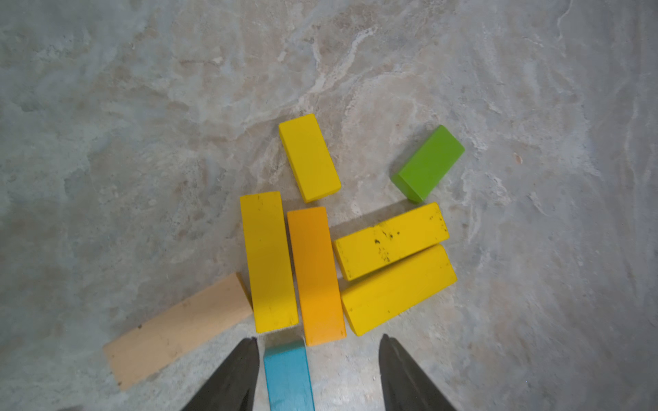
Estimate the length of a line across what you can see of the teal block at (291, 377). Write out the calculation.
Real size ≈ 2.9 cm
Edges: (266, 381), (309, 375)
Apparent size = √((309 - 266)² + (381 - 375)²) = 43 px
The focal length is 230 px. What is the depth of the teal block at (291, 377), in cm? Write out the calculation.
Distance = focal length × real size / apparent size = 230 × 2.9 / 43 = 15.5 cm
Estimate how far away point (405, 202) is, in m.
0.20
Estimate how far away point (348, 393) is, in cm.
18.1
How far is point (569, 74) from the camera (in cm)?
24.5
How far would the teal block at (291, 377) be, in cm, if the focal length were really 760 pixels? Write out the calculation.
Distance = focal length × real size / apparent size = 760 × 2.9 / 43 = 51.3 cm
